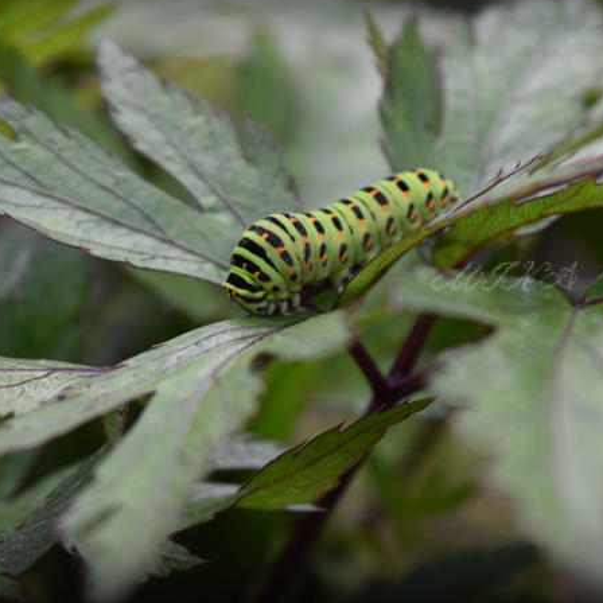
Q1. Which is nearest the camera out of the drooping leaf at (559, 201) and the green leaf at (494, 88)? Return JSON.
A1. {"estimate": "drooping leaf"}

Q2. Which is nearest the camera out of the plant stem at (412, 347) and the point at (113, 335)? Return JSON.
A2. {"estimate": "plant stem at (412, 347)"}

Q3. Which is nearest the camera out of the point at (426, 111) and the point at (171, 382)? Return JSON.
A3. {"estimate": "point at (171, 382)"}

